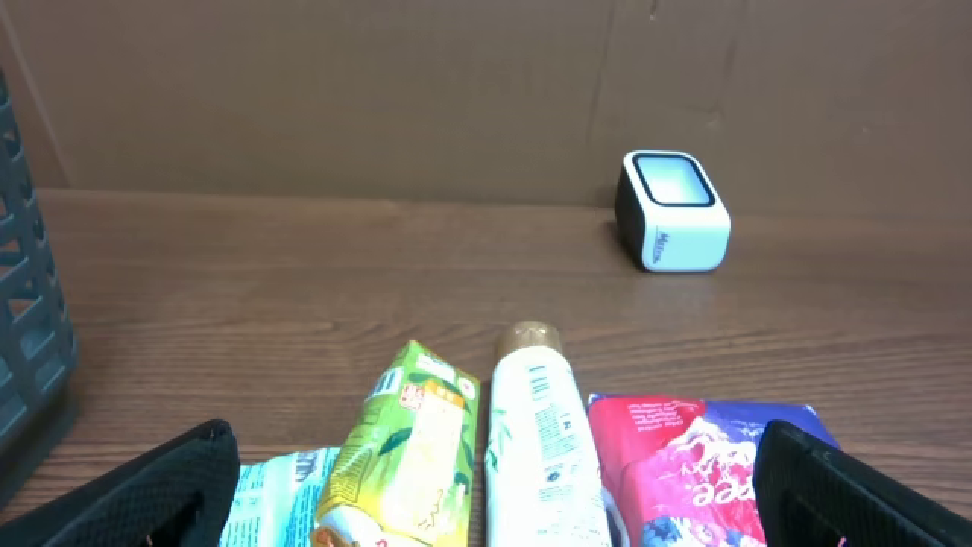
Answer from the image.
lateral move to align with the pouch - left by 35 millimeters
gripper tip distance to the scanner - 434 millimeters
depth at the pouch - 240 millimeters
